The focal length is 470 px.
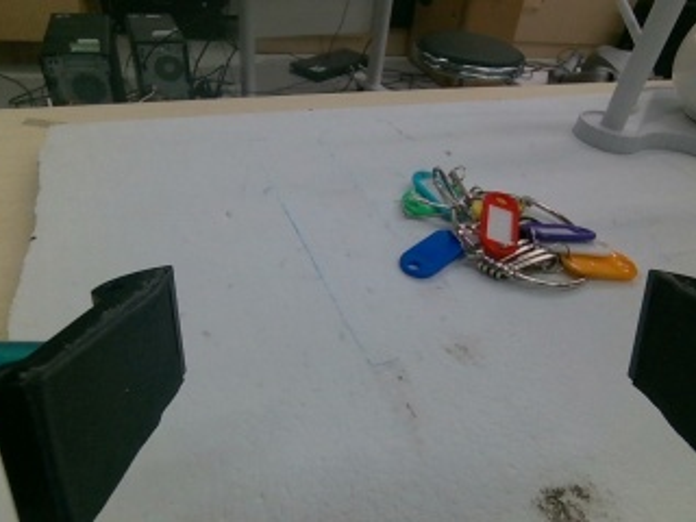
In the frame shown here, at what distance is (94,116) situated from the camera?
0.386 metres

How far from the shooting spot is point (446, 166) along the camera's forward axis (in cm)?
34.9

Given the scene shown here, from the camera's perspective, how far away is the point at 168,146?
1.083 feet

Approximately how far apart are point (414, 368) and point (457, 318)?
4.0 cm

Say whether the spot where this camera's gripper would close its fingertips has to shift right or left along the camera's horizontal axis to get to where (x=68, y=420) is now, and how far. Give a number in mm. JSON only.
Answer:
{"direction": "left", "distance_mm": 47}

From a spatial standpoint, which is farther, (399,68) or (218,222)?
(399,68)

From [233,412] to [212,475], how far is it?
0.081 feet

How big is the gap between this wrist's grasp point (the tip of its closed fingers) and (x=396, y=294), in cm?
12.5

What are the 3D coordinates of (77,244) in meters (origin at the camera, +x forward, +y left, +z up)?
(0.245, 0.139, 0.008)

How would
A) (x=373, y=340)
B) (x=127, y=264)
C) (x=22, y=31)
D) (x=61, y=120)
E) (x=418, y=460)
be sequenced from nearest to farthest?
(x=418, y=460) → (x=373, y=340) → (x=127, y=264) → (x=61, y=120) → (x=22, y=31)

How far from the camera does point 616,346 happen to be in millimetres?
225

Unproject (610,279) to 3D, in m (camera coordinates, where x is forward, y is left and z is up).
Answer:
(0.263, -0.148, -0.010)

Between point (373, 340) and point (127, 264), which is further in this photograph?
point (127, 264)

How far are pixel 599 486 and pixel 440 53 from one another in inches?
49.52

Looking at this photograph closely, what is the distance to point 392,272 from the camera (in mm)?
250

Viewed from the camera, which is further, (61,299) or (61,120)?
(61,120)

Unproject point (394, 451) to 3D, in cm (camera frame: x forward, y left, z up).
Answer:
(17.4, -1.7, -7.1)

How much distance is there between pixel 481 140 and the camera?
0.391 m

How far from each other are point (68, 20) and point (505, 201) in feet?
5.242

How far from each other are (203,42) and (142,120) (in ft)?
7.575

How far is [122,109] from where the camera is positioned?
39.6 centimetres

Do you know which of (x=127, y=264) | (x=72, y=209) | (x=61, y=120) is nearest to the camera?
(x=127, y=264)

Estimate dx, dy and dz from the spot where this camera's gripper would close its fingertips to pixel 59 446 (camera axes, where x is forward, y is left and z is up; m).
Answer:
(-0.057, 0.047, -0.015)

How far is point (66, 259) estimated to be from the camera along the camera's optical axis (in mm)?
236

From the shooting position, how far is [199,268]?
240 millimetres

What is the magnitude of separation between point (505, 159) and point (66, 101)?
1313 mm

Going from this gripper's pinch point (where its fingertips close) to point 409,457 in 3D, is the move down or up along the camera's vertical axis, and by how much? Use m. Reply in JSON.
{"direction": "down", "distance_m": 0.065}
